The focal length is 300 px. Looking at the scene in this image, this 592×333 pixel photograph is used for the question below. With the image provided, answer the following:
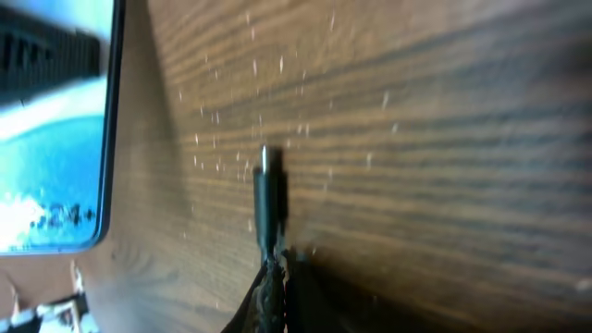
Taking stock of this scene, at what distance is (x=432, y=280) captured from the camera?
0.215 feet

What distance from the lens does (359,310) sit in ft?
0.271

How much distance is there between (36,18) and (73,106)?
4.0 centimetres

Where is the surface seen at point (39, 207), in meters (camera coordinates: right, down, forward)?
(-0.102, 0.017, 0.120)

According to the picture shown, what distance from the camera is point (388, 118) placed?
0.066 meters

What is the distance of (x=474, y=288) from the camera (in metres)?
0.060

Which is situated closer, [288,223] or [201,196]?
[288,223]

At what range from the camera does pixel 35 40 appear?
12.3 cm

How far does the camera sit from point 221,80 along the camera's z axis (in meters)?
0.112

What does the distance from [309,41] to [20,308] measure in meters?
0.860

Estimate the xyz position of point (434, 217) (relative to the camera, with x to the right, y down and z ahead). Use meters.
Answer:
(0.030, 0.011, 0.063)

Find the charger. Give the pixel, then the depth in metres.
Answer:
(269, 193), 0.095 metres

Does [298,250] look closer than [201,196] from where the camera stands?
Yes

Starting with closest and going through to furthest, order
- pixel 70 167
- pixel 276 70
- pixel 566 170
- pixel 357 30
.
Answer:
pixel 566 170
pixel 357 30
pixel 276 70
pixel 70 167

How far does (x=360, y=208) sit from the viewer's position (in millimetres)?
76

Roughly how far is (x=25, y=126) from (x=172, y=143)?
0.058m

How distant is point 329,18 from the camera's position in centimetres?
7.3

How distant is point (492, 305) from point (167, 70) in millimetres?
151
